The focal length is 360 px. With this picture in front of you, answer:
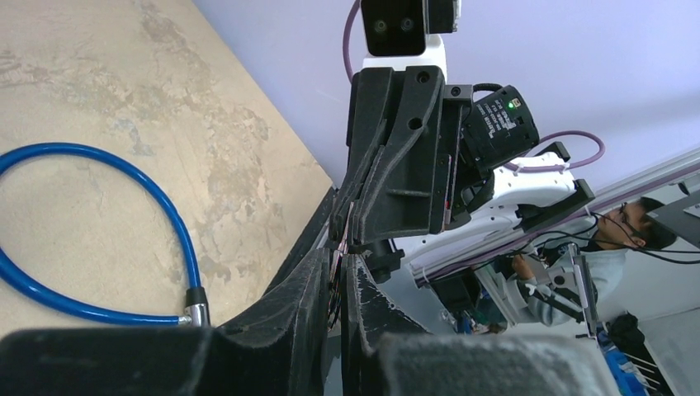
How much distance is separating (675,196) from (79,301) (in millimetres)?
1129

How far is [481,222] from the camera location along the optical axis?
0.528m

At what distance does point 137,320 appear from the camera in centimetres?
34.1

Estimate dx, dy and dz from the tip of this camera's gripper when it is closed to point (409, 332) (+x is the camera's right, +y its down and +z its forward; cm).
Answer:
(1.8, 0.2, -7.9)

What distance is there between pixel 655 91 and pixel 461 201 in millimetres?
561

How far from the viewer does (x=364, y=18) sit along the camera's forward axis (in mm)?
235

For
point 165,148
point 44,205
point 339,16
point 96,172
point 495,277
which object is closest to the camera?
point 44,205

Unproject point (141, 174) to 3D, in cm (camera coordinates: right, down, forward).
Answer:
(-25.4, -3.1, 41.8)

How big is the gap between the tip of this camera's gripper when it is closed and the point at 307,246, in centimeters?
48.9

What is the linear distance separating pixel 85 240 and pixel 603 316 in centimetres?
340.3

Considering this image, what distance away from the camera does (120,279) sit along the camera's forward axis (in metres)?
0.356

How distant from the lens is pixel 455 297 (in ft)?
3.123

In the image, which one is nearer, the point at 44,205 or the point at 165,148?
the point at 44,205

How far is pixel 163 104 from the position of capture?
51.1 centimetres

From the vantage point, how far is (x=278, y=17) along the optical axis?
28.31 inches

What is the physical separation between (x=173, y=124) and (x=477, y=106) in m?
0.425

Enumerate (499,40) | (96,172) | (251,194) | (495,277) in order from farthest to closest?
1. (495,277)
2. (499,40)
3. (251,194)
4. (96,172)

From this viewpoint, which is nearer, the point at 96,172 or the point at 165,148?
the point at 96,172

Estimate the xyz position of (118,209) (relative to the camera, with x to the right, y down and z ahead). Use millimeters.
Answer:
(-261, 10, 387)

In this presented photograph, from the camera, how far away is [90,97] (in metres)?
0.421

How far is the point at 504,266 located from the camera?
4.755 feet

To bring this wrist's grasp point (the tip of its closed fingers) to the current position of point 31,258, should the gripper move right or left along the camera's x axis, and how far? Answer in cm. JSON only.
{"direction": "left", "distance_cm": 27.5}

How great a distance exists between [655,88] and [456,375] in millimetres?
822

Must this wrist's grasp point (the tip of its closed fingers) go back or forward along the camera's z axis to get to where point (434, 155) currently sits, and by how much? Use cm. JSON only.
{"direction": "forward", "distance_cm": 6.7}

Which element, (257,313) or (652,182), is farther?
(652,182)

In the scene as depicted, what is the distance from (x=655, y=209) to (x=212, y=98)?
98.9 cm

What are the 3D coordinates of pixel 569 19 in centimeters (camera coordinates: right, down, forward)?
(37.0, -31.4, 60.6)
